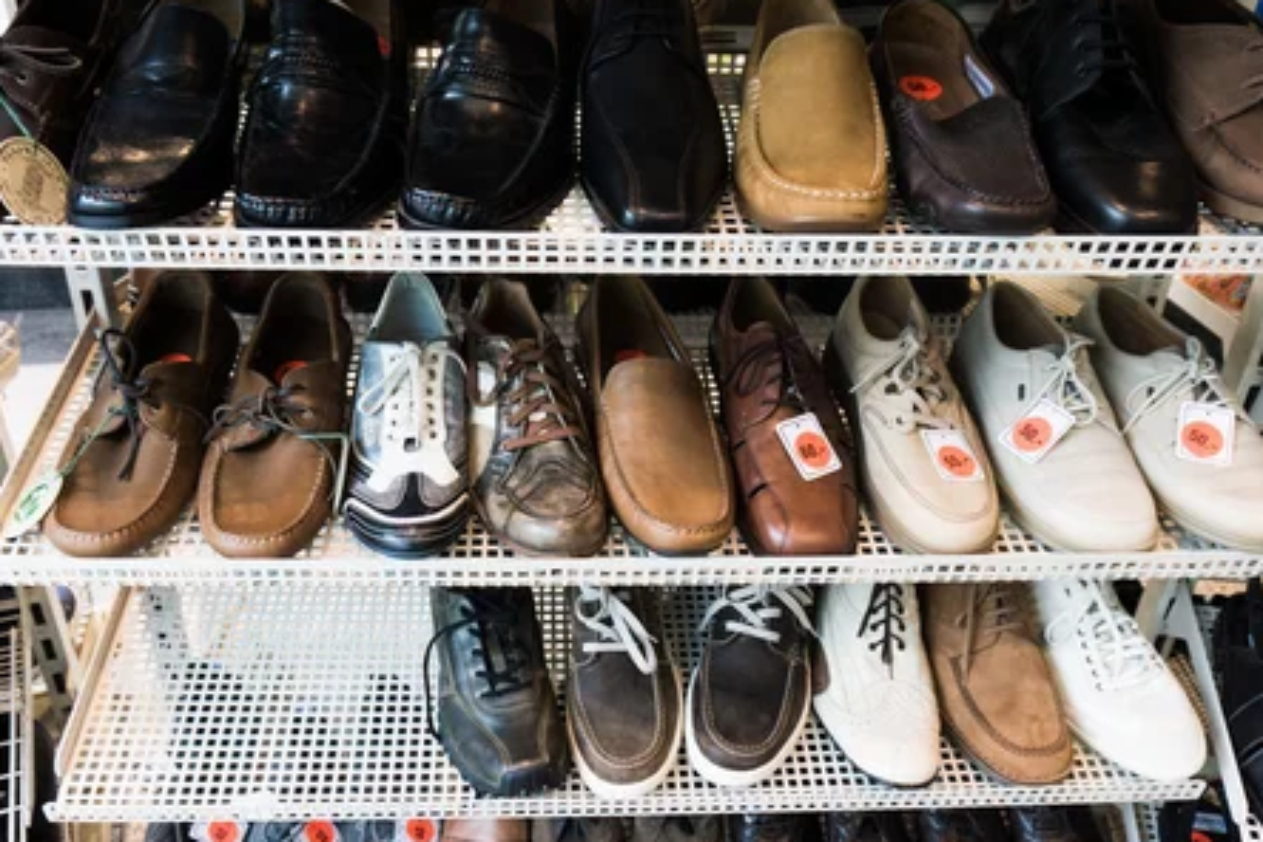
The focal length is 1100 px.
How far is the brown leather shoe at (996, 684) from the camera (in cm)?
127.1
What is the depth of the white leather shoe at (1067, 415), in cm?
114.9
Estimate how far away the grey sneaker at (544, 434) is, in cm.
108.8
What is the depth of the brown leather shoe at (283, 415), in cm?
110.3
